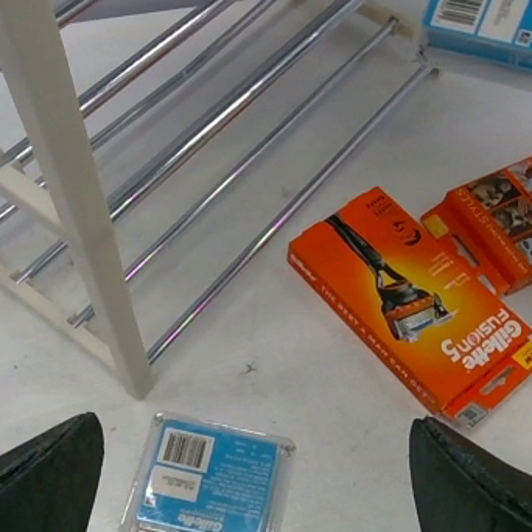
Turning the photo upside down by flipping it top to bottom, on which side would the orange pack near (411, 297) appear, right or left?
right
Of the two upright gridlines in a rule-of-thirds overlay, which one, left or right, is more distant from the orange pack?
left
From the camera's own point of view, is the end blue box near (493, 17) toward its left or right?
right
